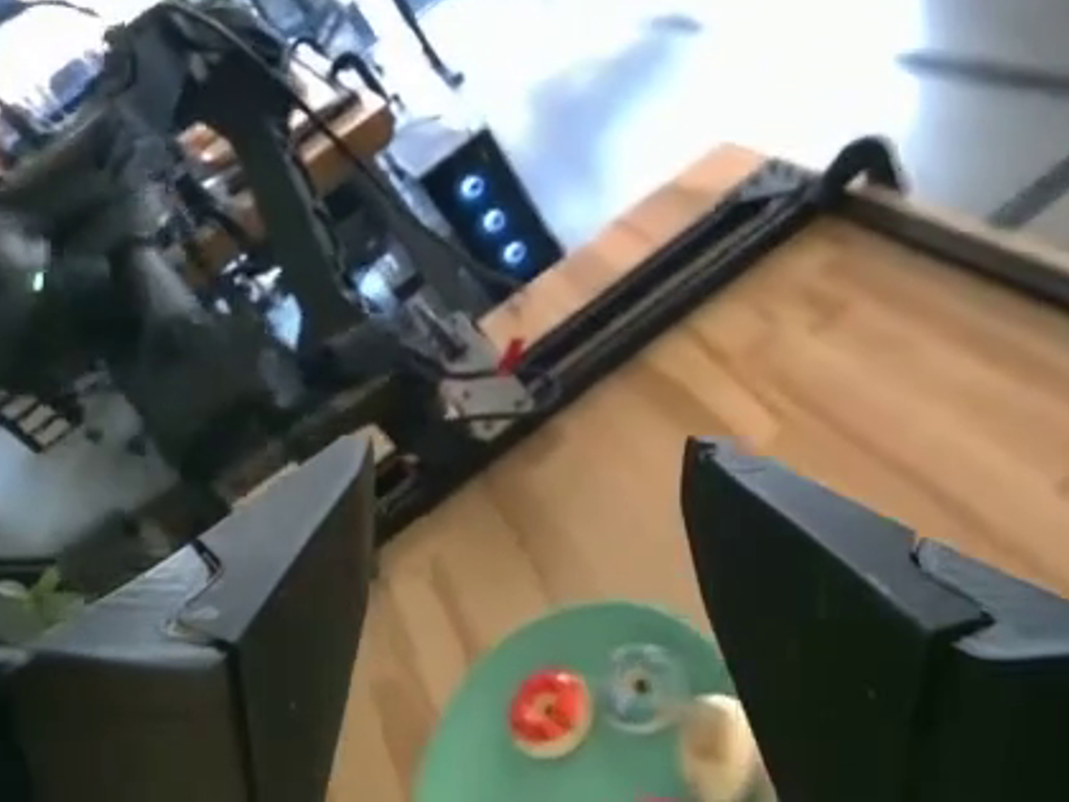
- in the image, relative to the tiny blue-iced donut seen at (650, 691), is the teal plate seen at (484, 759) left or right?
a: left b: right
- a
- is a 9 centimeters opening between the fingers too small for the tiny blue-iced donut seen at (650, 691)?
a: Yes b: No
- b
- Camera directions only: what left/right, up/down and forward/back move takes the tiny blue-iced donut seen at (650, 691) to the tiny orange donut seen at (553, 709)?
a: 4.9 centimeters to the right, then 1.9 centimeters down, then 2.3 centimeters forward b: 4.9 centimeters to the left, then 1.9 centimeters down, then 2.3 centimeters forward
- b
